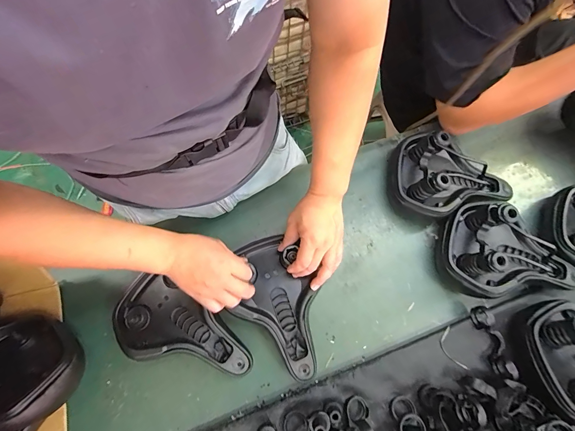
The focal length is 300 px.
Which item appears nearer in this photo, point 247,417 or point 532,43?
point 247,417

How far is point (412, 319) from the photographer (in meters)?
0.576

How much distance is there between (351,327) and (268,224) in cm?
26.0

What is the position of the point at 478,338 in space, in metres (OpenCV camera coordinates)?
(0.351, 0.226, 0.551)

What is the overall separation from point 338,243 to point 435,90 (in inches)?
16.58

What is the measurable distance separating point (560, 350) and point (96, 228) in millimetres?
726

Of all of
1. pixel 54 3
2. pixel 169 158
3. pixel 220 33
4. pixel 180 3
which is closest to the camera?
pixel 54 3

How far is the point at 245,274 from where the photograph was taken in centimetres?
46.0

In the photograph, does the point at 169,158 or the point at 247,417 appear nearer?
the point at 169,158

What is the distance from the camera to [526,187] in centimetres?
66.9

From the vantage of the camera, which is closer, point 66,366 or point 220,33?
point 220,33

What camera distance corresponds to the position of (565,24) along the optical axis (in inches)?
32.39

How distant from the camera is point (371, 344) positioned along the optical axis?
0.559 meters

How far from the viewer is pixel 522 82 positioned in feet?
2.077

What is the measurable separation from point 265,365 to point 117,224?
35.7cm

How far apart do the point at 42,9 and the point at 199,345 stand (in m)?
0.484

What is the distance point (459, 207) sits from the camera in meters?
0.576

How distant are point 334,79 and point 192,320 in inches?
17.21

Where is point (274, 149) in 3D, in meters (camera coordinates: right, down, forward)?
(-0.026, -0.126, 0.573)

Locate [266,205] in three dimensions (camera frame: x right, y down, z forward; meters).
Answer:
(-0.046, -0.022, 0.650)

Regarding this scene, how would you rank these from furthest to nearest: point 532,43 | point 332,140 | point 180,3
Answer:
point 532,43, point 332,140, point 180,3

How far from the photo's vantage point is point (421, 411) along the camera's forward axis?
0.503 meters

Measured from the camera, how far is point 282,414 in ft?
1.640
